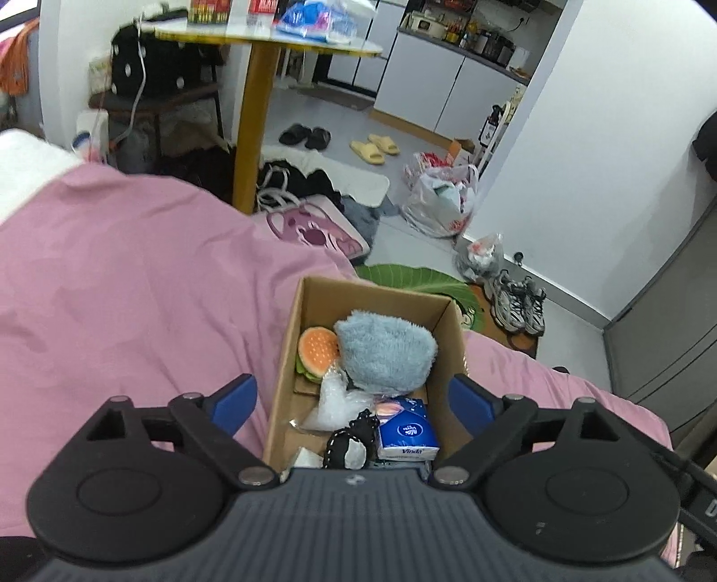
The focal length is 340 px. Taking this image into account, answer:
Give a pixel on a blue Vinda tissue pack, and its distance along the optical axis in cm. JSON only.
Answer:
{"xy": [408, 432], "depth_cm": 27.5}

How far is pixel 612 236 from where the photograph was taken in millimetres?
1063

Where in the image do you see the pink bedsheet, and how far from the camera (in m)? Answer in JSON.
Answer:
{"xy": [135, 287], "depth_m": 0.343}

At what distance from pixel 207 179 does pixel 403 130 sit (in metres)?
1.659

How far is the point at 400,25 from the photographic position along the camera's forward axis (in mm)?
1963

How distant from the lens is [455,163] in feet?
5.286

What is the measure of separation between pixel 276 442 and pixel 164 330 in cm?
19.8

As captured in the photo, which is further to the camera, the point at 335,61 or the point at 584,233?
the point at 335,61

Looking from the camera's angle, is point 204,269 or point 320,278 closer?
point 320,278

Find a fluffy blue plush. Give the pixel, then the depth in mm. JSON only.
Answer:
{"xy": [386, 354], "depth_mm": 290}

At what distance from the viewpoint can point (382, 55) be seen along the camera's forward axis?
7.396 feet

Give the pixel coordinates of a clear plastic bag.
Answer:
(334, 403)

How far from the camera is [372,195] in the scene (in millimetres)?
1470

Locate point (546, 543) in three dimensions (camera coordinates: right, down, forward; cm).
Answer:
(3.2, 4.0, 3.6)

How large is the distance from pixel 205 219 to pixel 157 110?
74.7 centimetres

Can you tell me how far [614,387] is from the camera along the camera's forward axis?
1.100 metres

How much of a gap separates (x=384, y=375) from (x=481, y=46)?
8.455ft

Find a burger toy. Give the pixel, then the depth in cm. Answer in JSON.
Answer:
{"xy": [316, 352], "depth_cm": 32.5}

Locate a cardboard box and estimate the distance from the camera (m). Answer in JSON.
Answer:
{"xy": [442, 314], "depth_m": 0.338}

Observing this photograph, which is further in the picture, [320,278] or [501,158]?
[501,158]

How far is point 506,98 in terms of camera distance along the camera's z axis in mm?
1805

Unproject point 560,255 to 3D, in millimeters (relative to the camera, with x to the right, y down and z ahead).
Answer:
(895, -188, 1229)

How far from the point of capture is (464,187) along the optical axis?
4.187 feet
